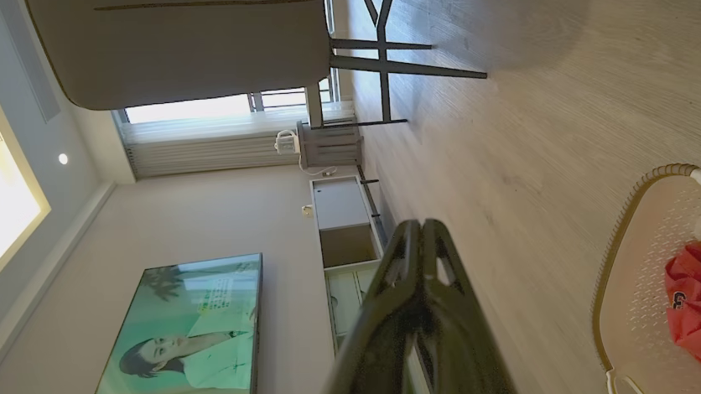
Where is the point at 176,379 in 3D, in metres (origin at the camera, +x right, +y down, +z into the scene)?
(-0.867, 0.920, 2.322)

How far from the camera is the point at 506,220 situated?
1060 millimetres

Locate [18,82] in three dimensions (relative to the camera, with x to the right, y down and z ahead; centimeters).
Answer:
(-230.2, -80.8, 313.6)

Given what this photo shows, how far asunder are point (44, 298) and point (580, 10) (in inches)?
138.09

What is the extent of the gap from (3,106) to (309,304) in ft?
7.886

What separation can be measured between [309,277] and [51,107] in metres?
2.448

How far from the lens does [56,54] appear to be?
31.87 inches

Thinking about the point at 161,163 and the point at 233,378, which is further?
the point at 161,163

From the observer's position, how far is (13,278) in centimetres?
302.7

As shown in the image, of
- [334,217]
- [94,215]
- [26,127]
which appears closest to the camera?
[334,217]

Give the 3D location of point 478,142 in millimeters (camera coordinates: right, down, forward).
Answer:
(376, -162, 1164)

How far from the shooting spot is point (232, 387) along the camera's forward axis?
2234 millimetres

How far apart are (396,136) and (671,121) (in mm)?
1831

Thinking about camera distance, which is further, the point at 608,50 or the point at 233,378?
the point at 233,378

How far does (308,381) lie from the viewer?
2273 mm

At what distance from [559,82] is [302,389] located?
2.038 metres

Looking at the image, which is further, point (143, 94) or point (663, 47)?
point (143, 94)

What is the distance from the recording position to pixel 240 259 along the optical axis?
9.905ft

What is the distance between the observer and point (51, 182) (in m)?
3.460

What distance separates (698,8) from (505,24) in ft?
1.734

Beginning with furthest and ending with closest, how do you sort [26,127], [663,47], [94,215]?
[94,215], [26,127], [663,47]

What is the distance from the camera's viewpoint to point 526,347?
104.6 centimetres

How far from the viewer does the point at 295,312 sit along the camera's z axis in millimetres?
2657
